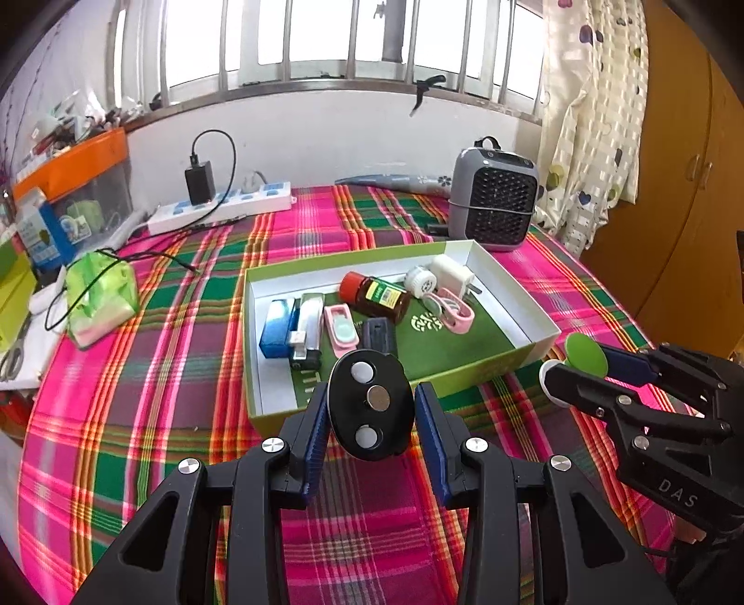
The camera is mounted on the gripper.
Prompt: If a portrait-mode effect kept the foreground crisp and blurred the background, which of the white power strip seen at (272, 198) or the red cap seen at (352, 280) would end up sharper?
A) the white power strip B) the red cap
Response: B

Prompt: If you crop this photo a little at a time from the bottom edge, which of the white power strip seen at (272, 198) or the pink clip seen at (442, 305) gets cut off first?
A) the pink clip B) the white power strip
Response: A

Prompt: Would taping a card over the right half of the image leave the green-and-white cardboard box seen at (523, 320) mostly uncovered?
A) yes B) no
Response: B

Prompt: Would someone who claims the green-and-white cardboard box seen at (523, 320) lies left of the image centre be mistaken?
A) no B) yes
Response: B

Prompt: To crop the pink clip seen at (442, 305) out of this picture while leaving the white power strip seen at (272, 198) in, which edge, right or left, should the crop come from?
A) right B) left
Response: A

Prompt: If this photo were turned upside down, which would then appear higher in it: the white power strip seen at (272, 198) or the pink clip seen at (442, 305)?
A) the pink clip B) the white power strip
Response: A

